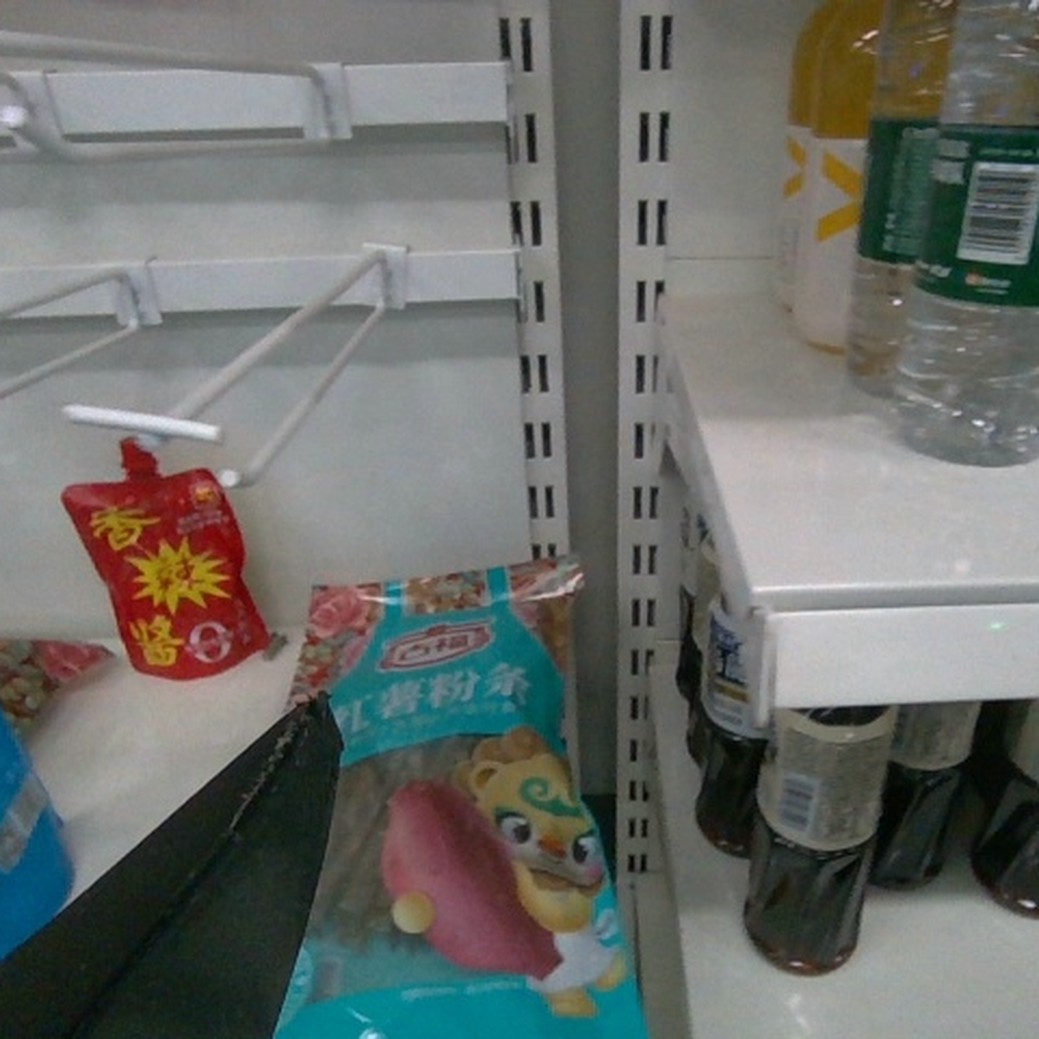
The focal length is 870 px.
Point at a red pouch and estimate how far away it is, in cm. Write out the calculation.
Pixel: (163, 540)
Endpoints: (106, 583), (238, 528)
Apparent span = √((238 − 106)² + (583 − 528)²) = 143 px
Real span ≈ 9.1 cm
Depth = focal length × real span ÷ apparent span = 870 × 9.1 ÷ 143 = 55.4 cm
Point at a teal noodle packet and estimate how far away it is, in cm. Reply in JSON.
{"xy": [466, 921], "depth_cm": 38.4}
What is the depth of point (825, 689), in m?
0.26
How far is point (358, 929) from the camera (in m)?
0.39
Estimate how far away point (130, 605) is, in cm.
57.7
